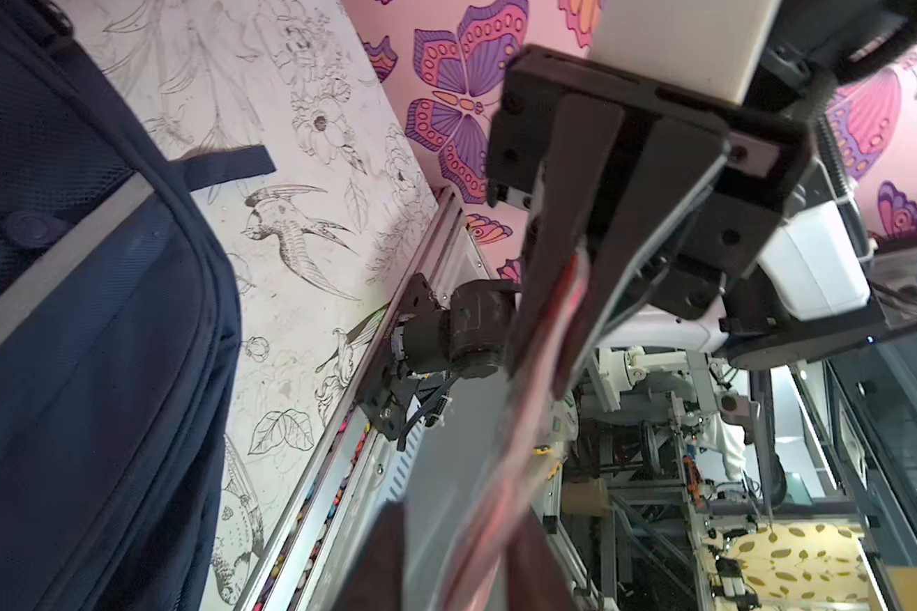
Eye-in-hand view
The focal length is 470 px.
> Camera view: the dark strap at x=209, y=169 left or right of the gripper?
Left
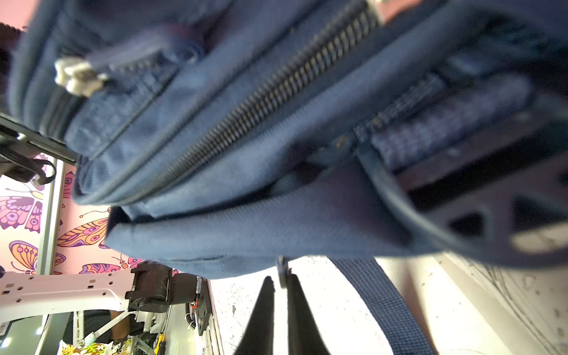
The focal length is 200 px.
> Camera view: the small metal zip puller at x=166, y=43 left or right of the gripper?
Left
